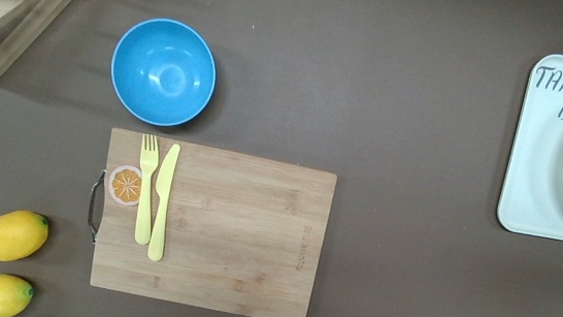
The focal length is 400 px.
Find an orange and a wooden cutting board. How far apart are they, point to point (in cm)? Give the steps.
Orange: pixel (125, 183), depth ≈ 57.6 cm
Wooden cutting board: pixel (249, 216), depth ≈ 58.7 cm
Offset across the image ≈ 18.4 cm
Depth offset = 58.7 − 57.6 = 1.1 cm
Distance = √(offset across the image² + depth offset²) = √(18.4² + 1.1²) = 18.4 cm
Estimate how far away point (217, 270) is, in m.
0.599
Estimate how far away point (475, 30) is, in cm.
57.7
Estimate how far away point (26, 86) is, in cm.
56.4
